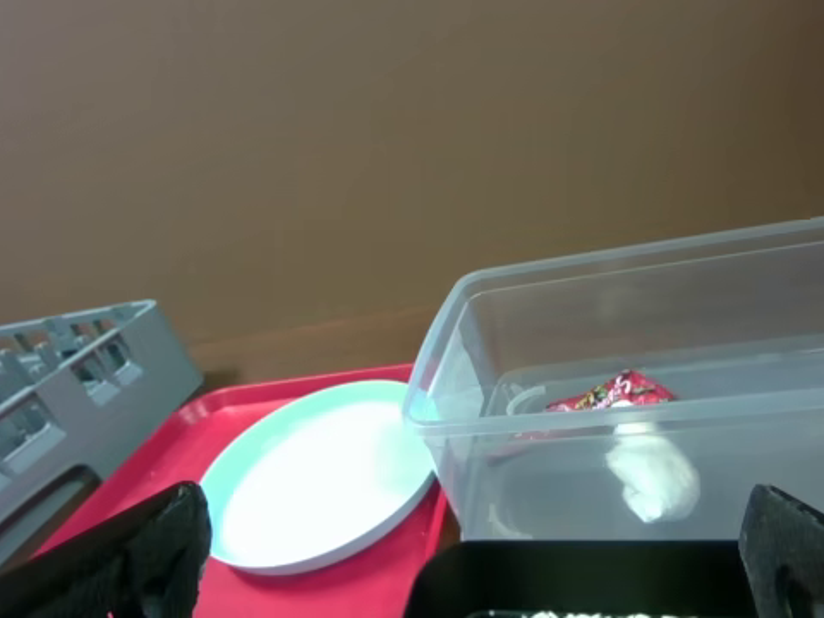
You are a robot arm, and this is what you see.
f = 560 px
[request] What's the along-axis gap between the gripper tips and the plate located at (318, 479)? A rough figure will do.
[reply] ~24 cm.
[request] does the tool need to go right to center on the plate
True or false?
[reply] False.
